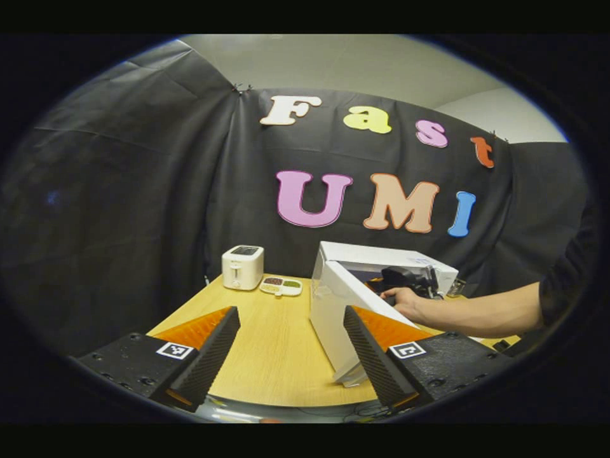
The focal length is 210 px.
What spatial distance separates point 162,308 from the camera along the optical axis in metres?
0.655

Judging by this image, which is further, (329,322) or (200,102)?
(200,102)

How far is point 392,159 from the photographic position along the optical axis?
77.4 centimetres

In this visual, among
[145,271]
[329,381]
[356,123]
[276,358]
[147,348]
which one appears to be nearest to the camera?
[147,348]

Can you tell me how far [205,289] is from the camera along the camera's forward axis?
631mm

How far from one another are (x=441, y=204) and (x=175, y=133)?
118.5 cm

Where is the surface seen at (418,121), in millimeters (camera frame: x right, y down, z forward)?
(561, -594, 739)

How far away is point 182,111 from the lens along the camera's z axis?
1.812 ft

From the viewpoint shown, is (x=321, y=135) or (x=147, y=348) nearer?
(x=147, y=348)

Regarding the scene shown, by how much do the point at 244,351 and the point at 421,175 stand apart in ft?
3.201

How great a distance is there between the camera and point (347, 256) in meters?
0.551

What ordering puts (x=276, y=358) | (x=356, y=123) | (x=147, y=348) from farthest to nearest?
(x=356, y=123) > (x=276, y=358) > (x=147, y=348)

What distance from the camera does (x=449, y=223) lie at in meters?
0.808

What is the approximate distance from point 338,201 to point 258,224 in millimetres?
358

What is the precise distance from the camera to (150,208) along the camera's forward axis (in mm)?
561

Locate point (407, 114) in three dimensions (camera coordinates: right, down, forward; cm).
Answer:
(50.4, -62.6, 73.5)

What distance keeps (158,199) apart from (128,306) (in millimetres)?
479

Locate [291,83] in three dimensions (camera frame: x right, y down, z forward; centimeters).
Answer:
(-5.5, -85.9, 79.4)

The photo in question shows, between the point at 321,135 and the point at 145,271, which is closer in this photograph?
the point at 145,271

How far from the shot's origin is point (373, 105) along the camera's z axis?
0.736 m

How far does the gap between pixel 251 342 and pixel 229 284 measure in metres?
0.330

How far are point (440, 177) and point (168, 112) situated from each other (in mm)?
1187

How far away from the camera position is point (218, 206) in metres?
0.828
